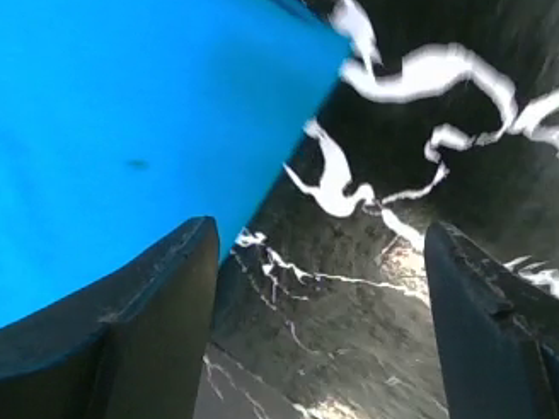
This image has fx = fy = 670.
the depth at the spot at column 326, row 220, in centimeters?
21.6 centimeters

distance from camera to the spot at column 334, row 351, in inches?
8.9 inches

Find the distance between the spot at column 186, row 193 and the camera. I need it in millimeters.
208 millimeters

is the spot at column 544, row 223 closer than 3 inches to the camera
nope

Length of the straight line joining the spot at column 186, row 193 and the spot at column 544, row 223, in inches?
4.3 inches

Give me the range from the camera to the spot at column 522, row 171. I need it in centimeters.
18.9 centimeters

